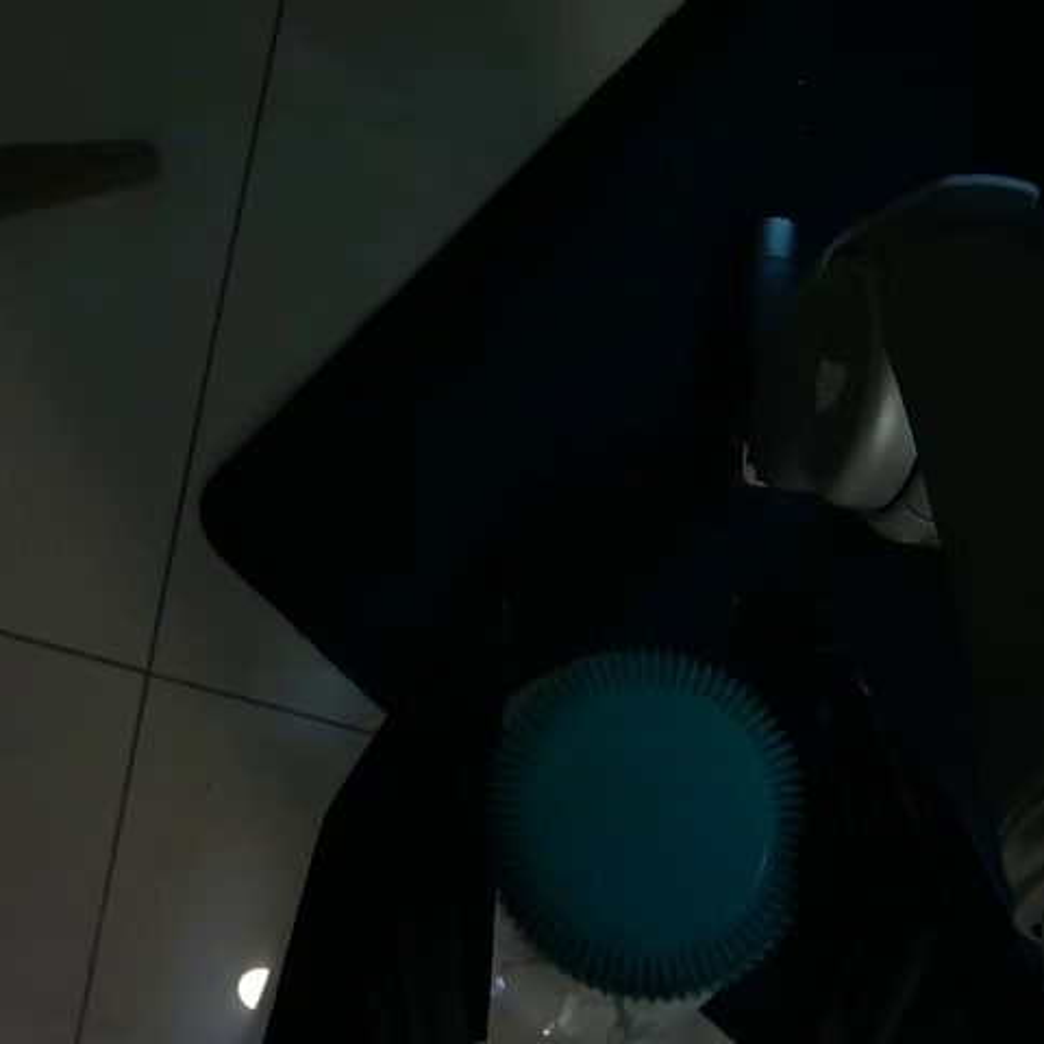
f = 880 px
Is the teal spiky ball more than 0.041 m in width? Write 1 for yes and 0 for no. Answer: 0
distance from camera to the teal spiky ball? Roughly is fine. Answer: 0.08 m.
